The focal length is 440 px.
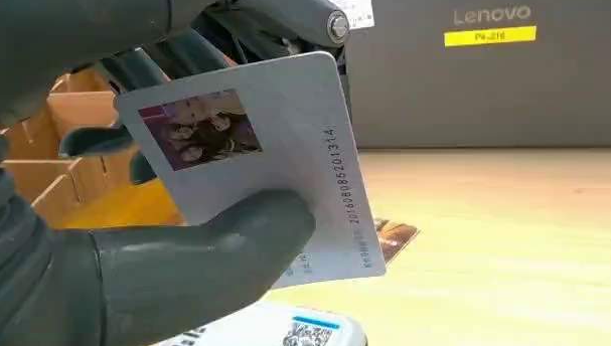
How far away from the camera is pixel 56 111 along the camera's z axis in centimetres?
35.9

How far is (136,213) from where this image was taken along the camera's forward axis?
32.3 cm

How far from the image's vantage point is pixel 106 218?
0.297 meters

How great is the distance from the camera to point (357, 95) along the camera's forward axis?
0.440 m

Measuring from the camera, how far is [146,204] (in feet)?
1.081
